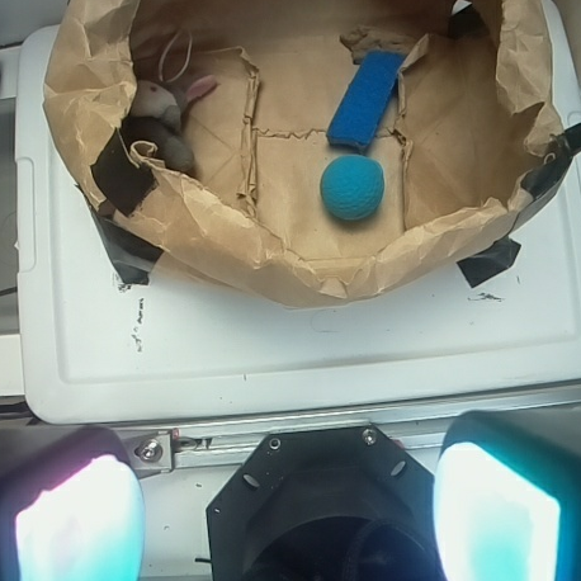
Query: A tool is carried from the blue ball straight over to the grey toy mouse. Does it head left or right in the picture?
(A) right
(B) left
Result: B
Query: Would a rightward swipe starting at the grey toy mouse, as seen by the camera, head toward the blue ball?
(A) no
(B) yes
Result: B
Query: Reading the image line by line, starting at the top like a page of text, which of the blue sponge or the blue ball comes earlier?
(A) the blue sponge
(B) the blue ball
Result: A
